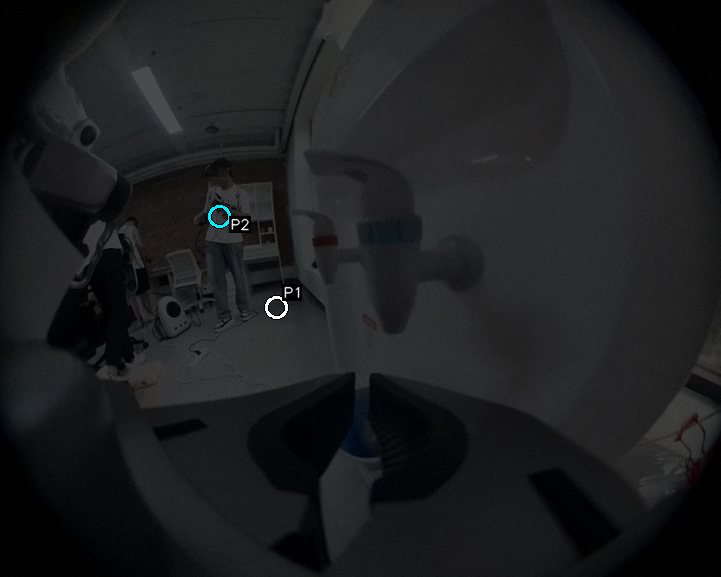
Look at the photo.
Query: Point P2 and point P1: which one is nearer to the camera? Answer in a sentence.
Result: Point P2 is nearer the lens.
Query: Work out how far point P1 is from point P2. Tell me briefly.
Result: Somewhere around 124 cm.
